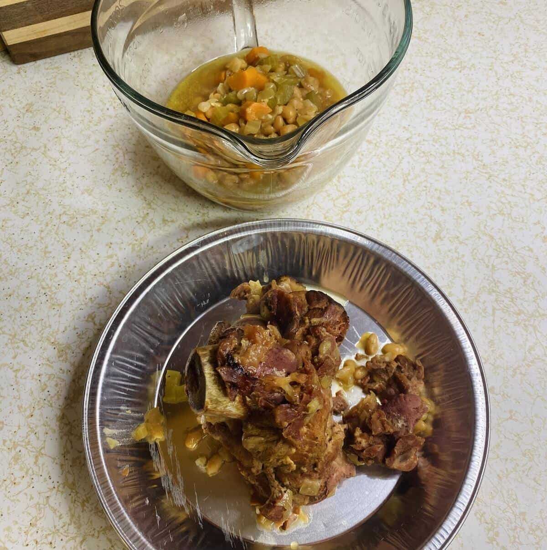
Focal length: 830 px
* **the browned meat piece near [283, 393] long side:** 0.130 meters
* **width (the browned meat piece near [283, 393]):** 0.074 meters
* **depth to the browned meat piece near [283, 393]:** 0.434 meters
